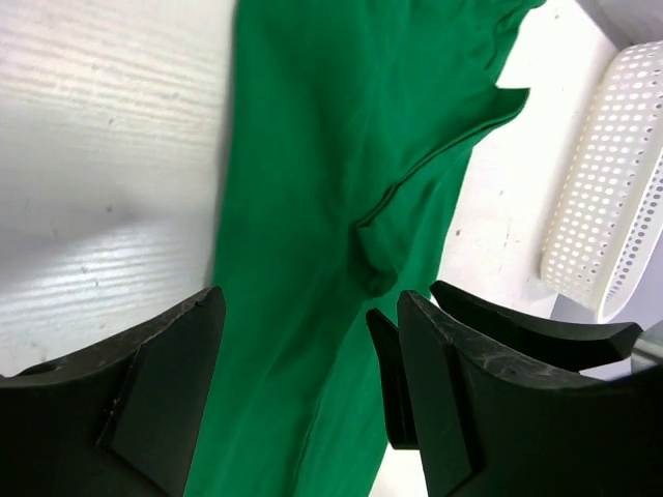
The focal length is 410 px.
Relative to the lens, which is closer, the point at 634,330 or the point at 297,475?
the point at 634,330

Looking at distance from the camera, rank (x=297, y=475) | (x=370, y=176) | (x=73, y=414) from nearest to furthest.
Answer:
(x=73, y=414) < (x=370, y=176) < (x=297, y=475)

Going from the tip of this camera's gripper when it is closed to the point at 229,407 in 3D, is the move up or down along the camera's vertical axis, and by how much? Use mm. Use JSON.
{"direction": "down", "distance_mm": 73}

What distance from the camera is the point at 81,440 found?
0.214ft

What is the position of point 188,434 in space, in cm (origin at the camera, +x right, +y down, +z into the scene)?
(-3.8, 5.1, 11.4)

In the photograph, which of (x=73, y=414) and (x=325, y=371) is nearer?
(x=73, y=414)

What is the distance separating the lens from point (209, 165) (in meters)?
0.184

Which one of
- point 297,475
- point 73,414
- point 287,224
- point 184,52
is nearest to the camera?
point 73,414

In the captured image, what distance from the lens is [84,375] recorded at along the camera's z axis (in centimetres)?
7.0

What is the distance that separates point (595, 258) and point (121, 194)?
50.0cm

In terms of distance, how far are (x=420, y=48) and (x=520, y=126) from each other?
186 millimetres

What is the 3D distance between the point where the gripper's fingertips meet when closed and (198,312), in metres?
0.042

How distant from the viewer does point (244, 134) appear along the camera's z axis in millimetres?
187

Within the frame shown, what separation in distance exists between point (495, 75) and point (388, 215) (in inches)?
5.41

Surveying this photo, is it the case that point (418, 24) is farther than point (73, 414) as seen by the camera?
Yes

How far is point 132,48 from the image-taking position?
148mm

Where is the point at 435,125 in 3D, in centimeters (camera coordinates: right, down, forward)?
(7.5, -8.5, 27.1)

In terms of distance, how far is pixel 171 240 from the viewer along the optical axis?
18.4 cm

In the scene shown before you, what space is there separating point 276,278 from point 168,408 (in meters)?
0.129

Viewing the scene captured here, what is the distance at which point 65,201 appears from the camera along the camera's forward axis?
0.494ft

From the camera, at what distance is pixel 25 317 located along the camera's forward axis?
0.506ft

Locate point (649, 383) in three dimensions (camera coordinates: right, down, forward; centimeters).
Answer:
(3.1, 1.2, 3.8)

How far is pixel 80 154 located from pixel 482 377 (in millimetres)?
152

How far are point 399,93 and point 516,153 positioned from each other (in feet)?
0.671

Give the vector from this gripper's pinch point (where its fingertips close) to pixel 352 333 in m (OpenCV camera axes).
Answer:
(0.026, 0.041, 0.139)

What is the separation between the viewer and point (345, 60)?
0.634ft

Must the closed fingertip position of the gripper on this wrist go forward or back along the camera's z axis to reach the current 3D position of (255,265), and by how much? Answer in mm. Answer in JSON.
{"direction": "forward", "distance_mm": 66}
